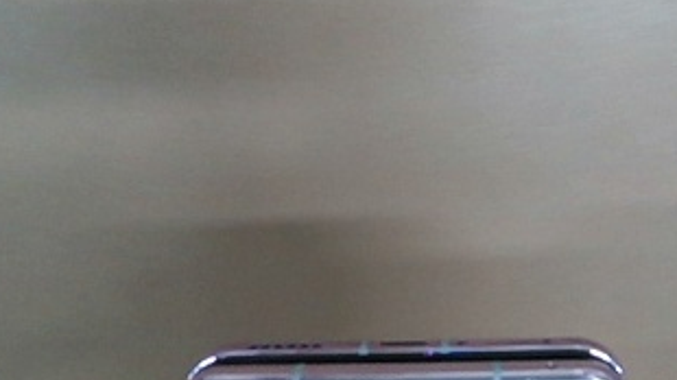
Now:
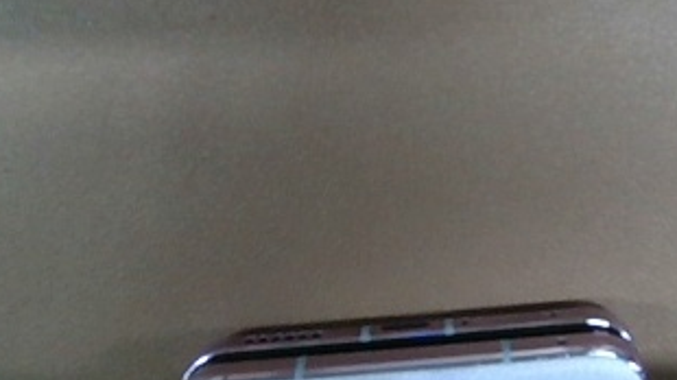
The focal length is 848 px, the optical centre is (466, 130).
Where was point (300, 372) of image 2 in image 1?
moved
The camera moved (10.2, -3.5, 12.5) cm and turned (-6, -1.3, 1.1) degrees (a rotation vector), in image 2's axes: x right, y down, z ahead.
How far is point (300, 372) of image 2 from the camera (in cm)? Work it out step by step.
In image 1: it moved, so can't triangulate
Estimated depth ≈ 13.3 cm
